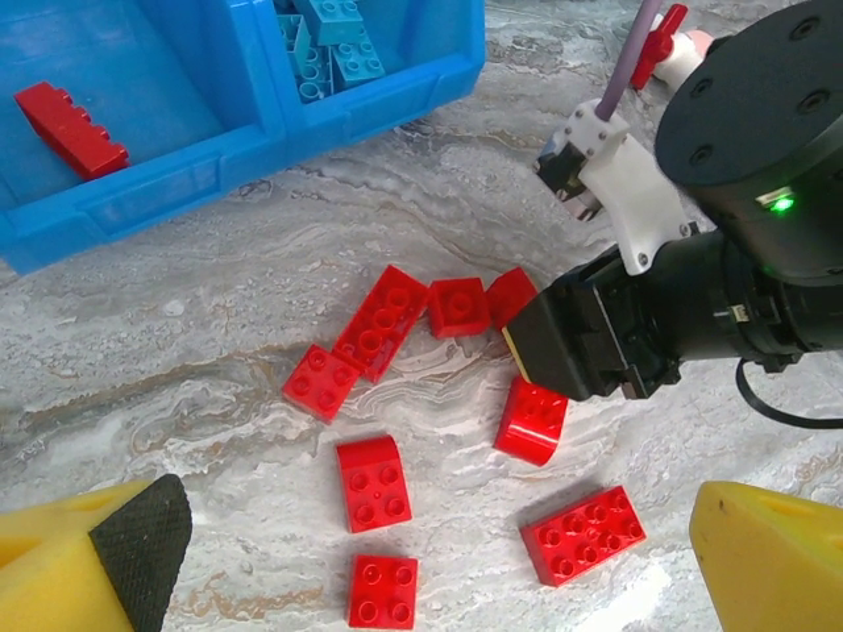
Q: Tell me whether the red lego at (589, 532) is above or below the gripper axis in the wrist view, and how far.
Options: 6.3 inches down | 6.3 inches up
A: 6.3 inches down
Q: If the end effector should aim straight at the blue tray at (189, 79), what in-plane move is needed?
Options: 6.6 inches to the right and 2.6 inches up | 6.6 inches to the right and 2.6 inches down | 6.6 inches to the left and 2.6 inches down | 6.6 inches to the left and 2.6 inches up
A: 6.6 inches to the left and 2.6 inches up
Q: How far past the fingertips, in the pointing direction, is the blue tray?
Options: 3.4 inches | 6.5 inches | 12.4 inches
A: 12.4 inches
Q: How far in front of the end effector tip, along its axis, is the light blue lego at (356, 62)?
Options: 8.1 inches | 13.1 inches | 34.6 inches | 21.3 inches
A: 13.1 inches
Q: I need to point straight at the light blue lego at (356, 62). How much left/right, how much up/down?
Options: 2.2 inches to the left and 3.0 inches down | 2.2 inches to the left and 3.0 inches up | 2.2 inches to the right and 3.0 inches up | 2.2 inches to the right and 3.0 inches down
A: 2.2 inches to the left and 3.0 inches up
Q: Left of the end effector or right of it, where's the red lego at (589, 532)?
Options: right | left
A: right
Q: How far in the gripper's pointing direction does the red lego at (589, 532) lie beyond the fingertips?
Options: 5.4 inches | 3.6 inches | 8.2 inches
A: 5.4 inches
